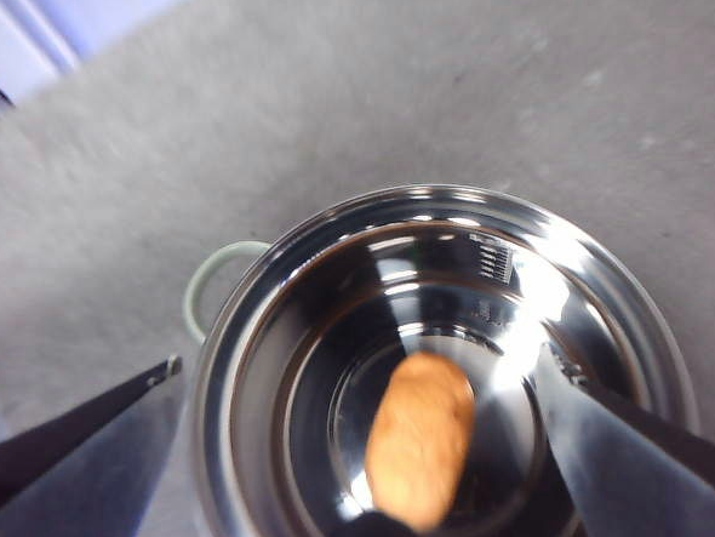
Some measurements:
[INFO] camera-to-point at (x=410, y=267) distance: 0.34 meters.
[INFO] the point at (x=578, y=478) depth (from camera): 0.11 meters.
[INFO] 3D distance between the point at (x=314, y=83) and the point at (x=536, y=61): 0.21 meters.
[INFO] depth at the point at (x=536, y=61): 0.51 meters.
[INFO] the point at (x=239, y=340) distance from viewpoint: 0.29 meters.
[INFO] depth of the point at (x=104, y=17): 1.18 meters.
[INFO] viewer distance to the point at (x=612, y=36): 0.51 meters.
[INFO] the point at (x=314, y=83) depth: 0.55 meters.
